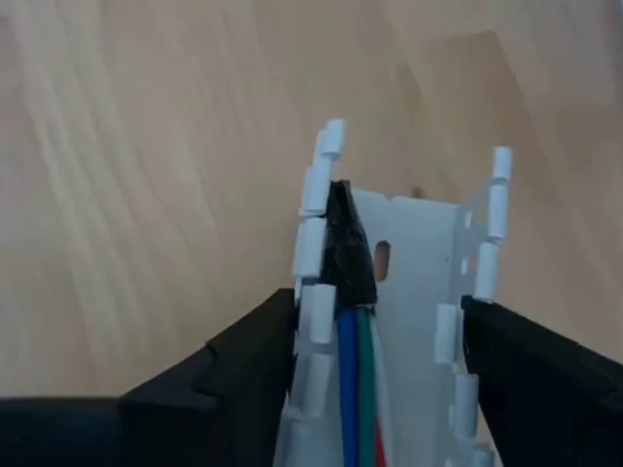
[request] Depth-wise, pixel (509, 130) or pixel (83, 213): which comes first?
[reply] pixel (83, 213)
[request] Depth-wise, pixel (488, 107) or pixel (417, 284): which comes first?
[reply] pixel (417, 284)
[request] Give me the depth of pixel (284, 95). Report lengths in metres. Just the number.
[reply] 0.150
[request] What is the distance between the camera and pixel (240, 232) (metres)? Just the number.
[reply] 0.139
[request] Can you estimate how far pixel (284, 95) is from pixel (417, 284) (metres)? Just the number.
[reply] 0.080
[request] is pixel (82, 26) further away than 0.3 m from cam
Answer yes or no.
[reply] no
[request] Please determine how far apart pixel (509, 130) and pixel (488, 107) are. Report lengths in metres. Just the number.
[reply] 0.012
